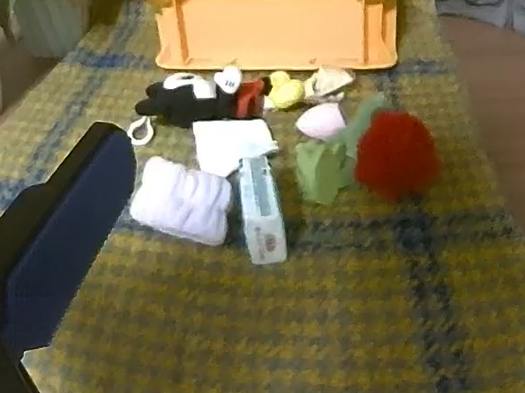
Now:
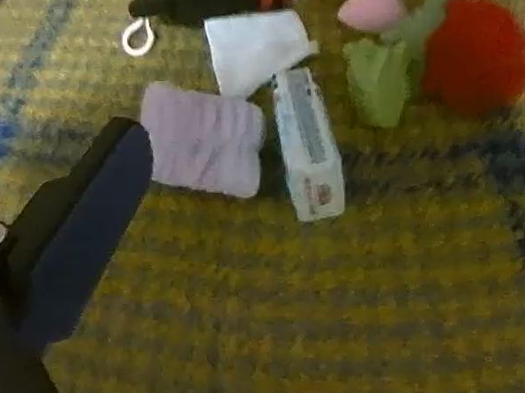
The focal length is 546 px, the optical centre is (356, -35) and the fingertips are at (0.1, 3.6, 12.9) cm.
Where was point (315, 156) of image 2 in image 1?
[264, 213]
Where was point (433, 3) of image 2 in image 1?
[363, 115]
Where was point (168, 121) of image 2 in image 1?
[159, 184]
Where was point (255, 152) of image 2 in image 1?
[223, 212]
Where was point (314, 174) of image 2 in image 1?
[262, 224]
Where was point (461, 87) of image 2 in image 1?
[379, 177]
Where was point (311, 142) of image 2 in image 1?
[262, 204]
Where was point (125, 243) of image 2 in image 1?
[121, 272]
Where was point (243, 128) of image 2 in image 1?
[215, 194]
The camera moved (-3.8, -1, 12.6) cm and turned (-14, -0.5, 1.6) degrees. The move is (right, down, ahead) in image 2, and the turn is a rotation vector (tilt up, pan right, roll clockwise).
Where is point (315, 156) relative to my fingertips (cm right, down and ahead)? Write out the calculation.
Match in image 1: (264, 213)
Lens distortion: too large to triangulate
Estimated depth ≈ 25.9 cm
Right of the camera ≈ -2.0 cm
Down from the camera ≈ 9.5 cm
From the fingertips = (right, down, depth) - fingertips = (-2.0, 9.5, 25.9) - (0.1, 3.6, 12.9) = (-2.1, 5.9, 13.0) cm
Between the fingers? no
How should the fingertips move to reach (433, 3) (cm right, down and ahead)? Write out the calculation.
Match in image 1: (363, 115)
Lens distortion: small
With the camera's turn undone = (363, 115) rotated by (14, 0.5, -1.6) degrees = (370, -22)
Parallax in x = 370 - 433 = -63 px
Pixels from centre = 370 - 356 = 14 px
Depth = (focal length · move right - pixels from centre · move ahead) / parallax = (546 · (-3.8) - 14 · 12.6) / (-63) = (-2074.8 - 176.4) / (-63) = -2251.2 / (-63) = 35.7 cm
Right of the camera = (x - centre x) · depth / focal length = (433 - 356) · 35.7 / 546 = 5.0 cm
Down from the camera = (y - centre y) · depth / focal length = (3 - (-35)) · 35.7 / 546 = 2.5 cm
From the fingertips = (right, down, depth) - fingertips = (5.0, 2.5, 35.7) - (0.1, 3.6, 12.9) = (4.9, -1.1, 22.8) cm
Between the fingers? no
